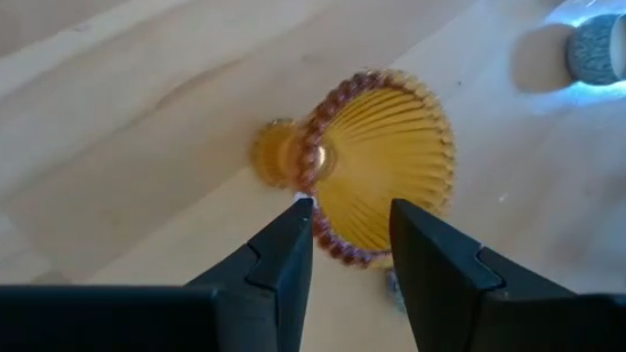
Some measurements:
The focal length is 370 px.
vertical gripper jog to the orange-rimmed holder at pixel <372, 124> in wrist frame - Up: 0.7 inches
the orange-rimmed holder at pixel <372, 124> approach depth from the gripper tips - 1.5 inches
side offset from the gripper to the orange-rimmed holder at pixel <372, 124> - Right: 0.4 inches
